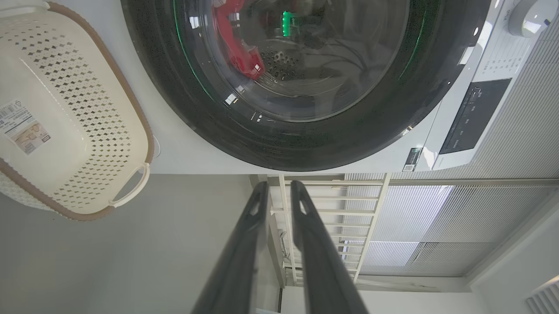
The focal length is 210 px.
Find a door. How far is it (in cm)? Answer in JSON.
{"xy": [209, 117], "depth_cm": 38.3}
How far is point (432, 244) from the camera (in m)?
2.323
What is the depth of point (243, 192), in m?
1.550
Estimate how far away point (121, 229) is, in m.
0.535
